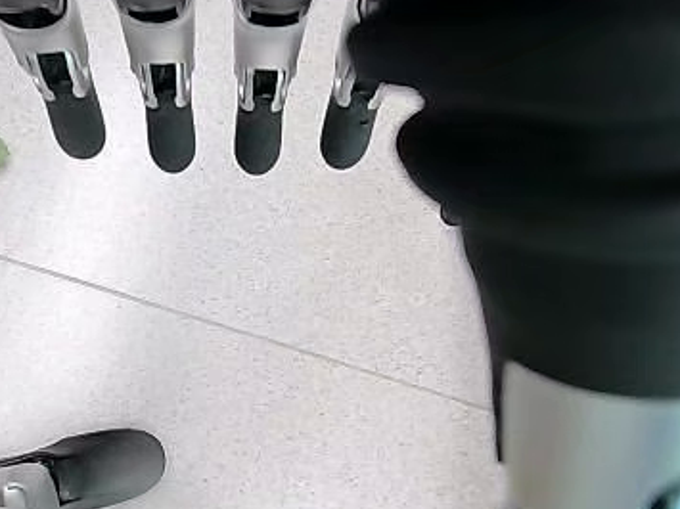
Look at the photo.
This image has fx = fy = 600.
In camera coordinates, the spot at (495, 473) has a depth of 26.3 inches.
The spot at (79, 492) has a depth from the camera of 18.8 inches.
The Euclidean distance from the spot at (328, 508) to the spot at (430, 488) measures 4.6 inches.
